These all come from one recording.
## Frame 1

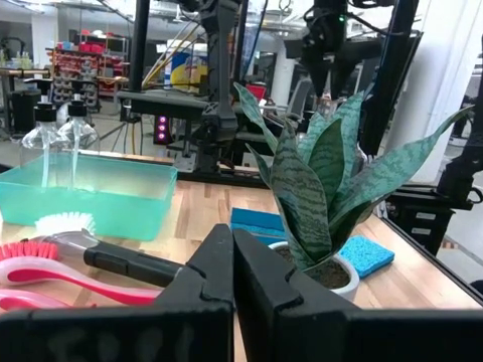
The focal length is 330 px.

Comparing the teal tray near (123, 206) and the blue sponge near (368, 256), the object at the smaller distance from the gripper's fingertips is the teal tray.
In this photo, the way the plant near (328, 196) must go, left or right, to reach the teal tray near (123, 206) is left.
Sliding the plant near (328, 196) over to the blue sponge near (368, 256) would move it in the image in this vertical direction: down.
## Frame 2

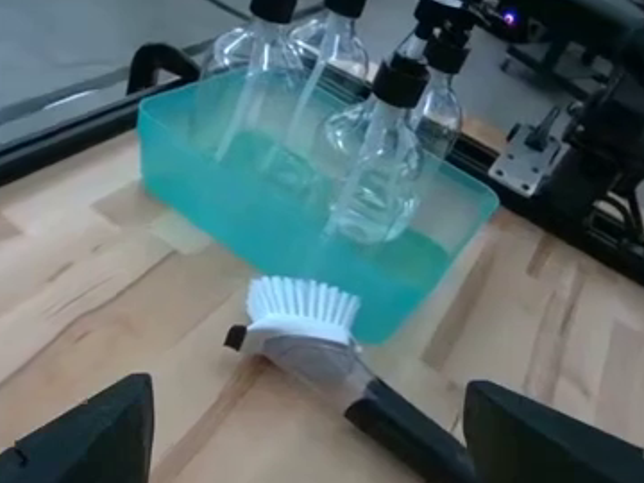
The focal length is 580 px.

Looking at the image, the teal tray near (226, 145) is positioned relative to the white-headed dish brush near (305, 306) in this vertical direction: up.
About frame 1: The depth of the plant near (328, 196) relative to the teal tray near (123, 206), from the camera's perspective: closer.
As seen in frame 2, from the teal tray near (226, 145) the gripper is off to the right.
